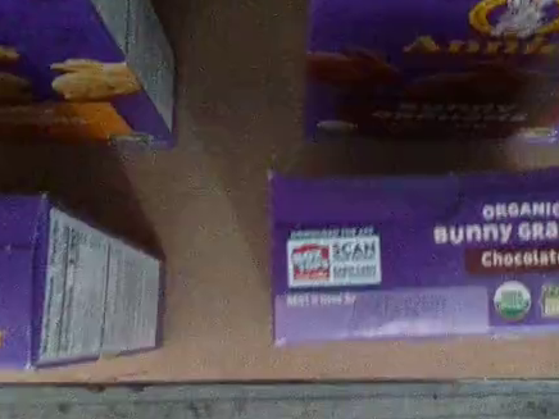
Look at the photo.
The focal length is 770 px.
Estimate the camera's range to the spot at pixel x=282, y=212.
207 millimetres
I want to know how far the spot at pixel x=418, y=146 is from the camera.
414 millimetres
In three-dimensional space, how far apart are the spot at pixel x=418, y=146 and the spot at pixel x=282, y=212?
223 millimetres
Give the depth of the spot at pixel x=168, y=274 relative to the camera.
407 millimetres
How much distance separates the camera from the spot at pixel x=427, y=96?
334 millimetres
